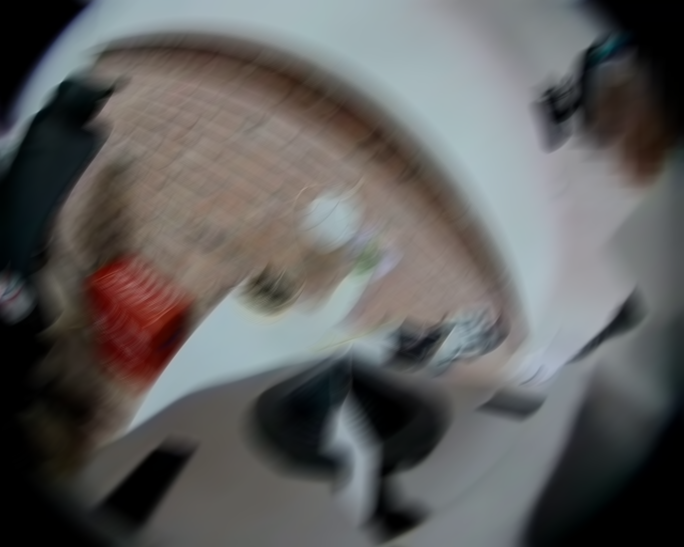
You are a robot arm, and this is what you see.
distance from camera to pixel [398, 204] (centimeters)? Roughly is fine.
Roughly 56 centimetres.
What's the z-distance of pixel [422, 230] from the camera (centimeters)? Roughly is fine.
It's about 62 centimetres away.
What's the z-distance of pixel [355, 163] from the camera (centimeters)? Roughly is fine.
The depth is 49 centimetres.
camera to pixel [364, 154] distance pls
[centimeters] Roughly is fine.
Close to 48 centimetres.
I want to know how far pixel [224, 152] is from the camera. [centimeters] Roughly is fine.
Roughly 38 centimetres from the viewpoint.
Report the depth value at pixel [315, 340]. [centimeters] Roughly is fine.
43 centimetres, roughly.
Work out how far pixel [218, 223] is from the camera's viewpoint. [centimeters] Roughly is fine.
Roughly 44 centimetres.
